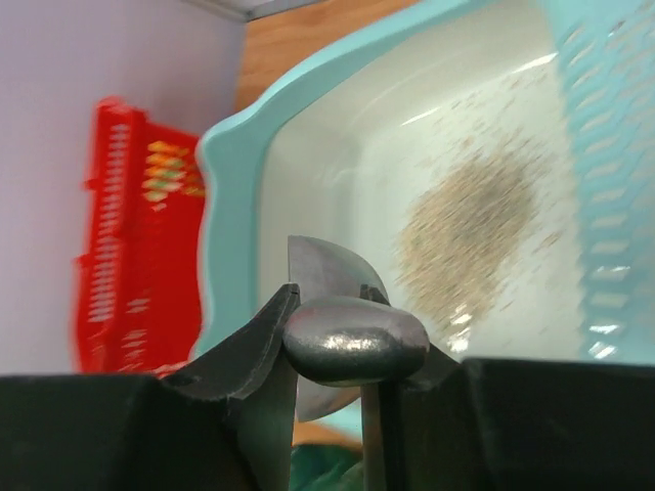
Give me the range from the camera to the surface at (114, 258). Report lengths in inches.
32.4 in.
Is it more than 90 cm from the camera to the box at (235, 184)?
No.
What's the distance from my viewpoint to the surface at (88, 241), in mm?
795 mm.
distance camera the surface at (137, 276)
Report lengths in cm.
57.0 cm.
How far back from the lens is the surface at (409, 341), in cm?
8.3 cm.
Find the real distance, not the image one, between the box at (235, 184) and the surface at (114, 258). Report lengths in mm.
437 mm.
